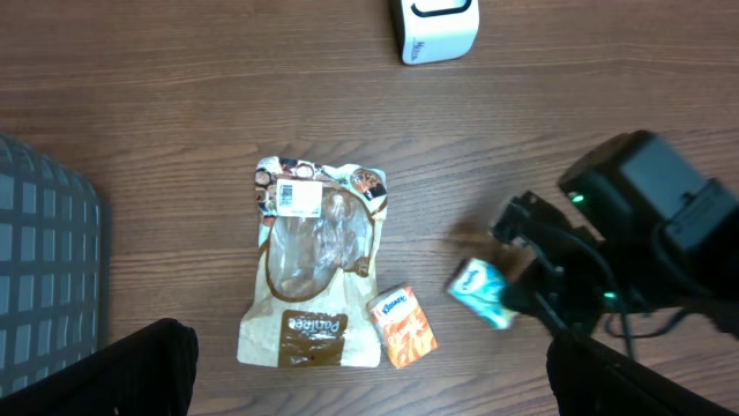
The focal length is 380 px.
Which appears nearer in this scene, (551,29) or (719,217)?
(719,217)

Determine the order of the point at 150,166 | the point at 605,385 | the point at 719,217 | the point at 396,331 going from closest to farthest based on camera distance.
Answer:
the point at 605,385, the point at 719,217, the point at 396,331, the point at 150,166

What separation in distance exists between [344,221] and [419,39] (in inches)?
8.89

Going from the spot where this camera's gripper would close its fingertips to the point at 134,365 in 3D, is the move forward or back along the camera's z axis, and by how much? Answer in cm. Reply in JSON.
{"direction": "back", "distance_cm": 2.0}

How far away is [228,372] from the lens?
1.347 feet

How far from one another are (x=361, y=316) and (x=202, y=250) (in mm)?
196

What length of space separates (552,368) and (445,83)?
434mm

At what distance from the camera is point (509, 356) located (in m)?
0.44

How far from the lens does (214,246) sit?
428 millimetres

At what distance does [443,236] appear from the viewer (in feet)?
1.48

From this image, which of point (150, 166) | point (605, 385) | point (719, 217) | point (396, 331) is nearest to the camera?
point (605, 385)

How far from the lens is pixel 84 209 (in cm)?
36.3

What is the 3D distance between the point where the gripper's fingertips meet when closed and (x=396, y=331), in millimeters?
318

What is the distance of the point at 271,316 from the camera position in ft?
1.29

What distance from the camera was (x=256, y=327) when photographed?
15.63 inches

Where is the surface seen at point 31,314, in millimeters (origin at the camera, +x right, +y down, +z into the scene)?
(-255, 79, 279)

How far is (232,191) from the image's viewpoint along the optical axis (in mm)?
438

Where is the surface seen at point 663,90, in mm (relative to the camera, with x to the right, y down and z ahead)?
(393, -160, 500)

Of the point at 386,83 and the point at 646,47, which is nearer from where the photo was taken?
the point at 386,83

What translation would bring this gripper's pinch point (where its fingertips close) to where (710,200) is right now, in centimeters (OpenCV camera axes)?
(21.5, -3.9, 13.8)

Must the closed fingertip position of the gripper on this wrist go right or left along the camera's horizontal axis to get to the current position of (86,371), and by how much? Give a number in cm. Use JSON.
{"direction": "left", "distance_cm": 4.9}

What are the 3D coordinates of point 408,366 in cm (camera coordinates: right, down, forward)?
(4.2, 18.0, 42.6)

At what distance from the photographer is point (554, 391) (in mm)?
93

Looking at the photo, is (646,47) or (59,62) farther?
(646,47)

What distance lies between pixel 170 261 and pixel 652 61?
0.67 metres

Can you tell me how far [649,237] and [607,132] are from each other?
0.975ft

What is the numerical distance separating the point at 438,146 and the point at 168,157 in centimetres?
32.3
